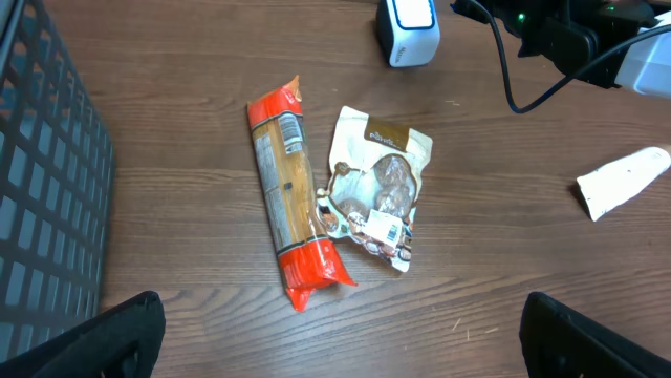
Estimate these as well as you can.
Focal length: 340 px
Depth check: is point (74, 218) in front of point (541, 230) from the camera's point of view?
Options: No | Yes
Yes
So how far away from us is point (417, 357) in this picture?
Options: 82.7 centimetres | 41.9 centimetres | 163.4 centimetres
41.9 centimetres
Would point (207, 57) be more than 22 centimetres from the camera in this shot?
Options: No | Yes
Yes
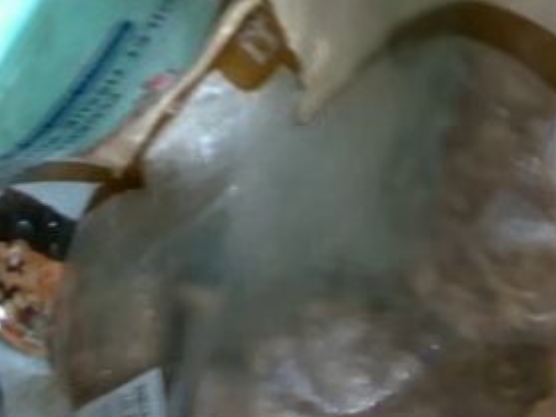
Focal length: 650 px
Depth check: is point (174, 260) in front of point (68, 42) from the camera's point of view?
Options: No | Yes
No
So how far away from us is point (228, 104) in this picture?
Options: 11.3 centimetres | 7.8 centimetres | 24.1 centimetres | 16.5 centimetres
16.5 centimetres
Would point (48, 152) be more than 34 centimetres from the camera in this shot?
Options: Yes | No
No
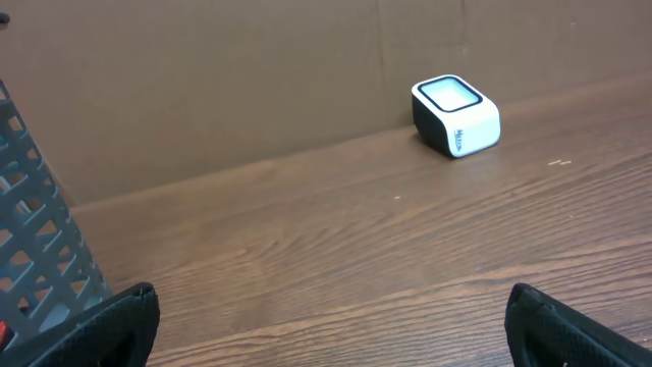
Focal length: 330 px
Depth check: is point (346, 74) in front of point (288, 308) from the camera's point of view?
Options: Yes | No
No
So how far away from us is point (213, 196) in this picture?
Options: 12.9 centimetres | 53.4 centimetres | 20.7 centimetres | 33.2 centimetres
53.4 centimetres
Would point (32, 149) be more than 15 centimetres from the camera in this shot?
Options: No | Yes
Yes
